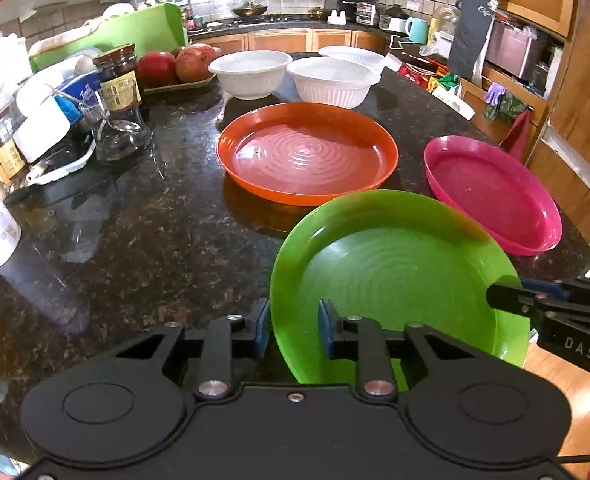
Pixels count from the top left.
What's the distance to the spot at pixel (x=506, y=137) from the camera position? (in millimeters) approximately 1101mm
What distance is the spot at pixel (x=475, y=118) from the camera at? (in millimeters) approximately 1305mm
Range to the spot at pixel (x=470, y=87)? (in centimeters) approximately 124.3cm
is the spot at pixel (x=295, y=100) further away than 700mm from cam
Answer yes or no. no
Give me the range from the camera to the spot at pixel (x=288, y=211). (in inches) approximately 9.2in
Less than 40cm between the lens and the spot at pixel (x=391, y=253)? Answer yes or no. yes
